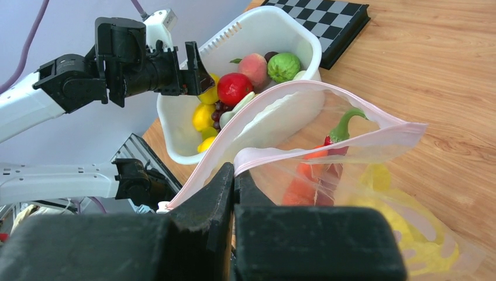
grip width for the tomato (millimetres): 79
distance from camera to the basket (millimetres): 580
